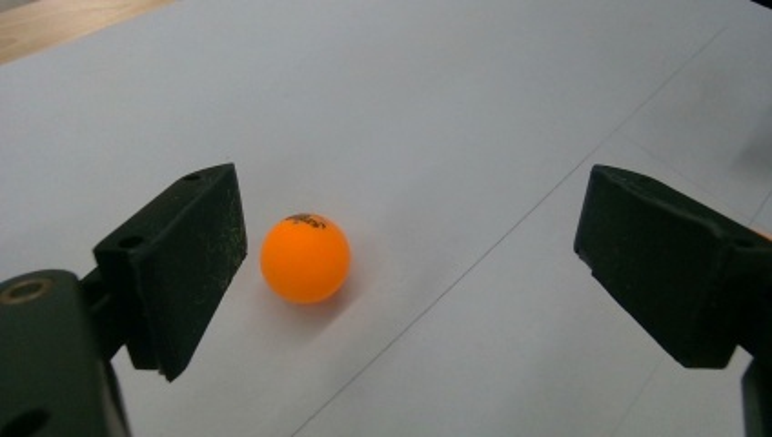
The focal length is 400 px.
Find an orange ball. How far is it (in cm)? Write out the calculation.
Pixel: (304, 254)
Edges: (274, 290), (338, 226)
Apparent size = √((338 − 274)² + (290 − 226)²) = 91 px
True size ≈ 3.8 cm
Distance = focal length × true size / apparent size = 400 × 3.8 / 91 = 16.7 cm
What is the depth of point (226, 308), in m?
0.183
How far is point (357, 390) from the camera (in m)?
0.170
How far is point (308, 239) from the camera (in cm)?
16.3
